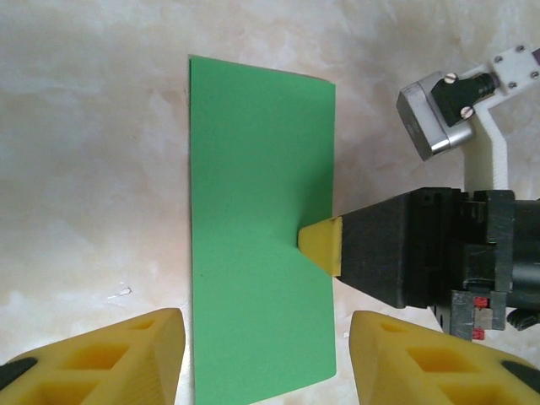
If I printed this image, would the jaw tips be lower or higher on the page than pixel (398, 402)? The jaw tips are higher in the image.
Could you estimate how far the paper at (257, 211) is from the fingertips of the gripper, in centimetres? That's about 11.0 centimetres.
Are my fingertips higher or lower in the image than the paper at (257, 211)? The fingertips are lower in the image.
